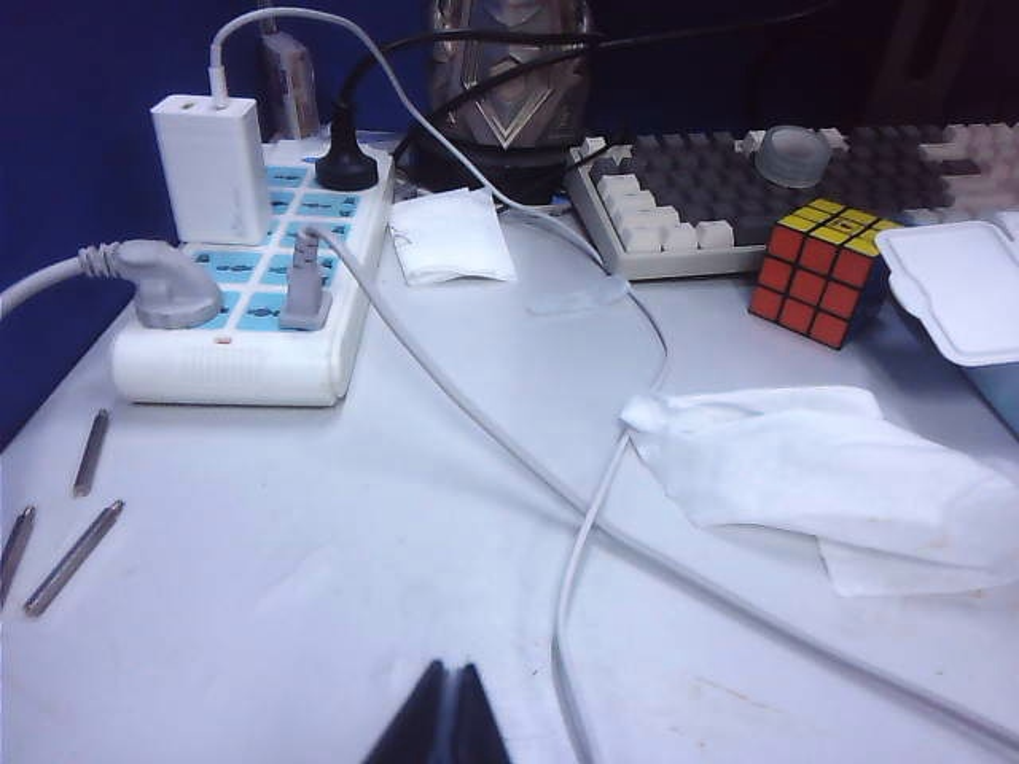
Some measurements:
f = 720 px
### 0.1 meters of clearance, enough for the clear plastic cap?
Yes.

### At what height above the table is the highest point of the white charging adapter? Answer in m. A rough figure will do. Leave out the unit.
0.10

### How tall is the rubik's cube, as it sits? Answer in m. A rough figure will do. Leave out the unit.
0.06

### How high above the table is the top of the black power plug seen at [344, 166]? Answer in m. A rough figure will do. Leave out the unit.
0.07

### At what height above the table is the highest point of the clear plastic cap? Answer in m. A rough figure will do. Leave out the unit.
0.07

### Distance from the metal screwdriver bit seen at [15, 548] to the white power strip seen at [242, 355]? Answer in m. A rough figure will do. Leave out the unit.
0.11

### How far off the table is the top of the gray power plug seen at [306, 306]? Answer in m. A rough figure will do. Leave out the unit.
0.06

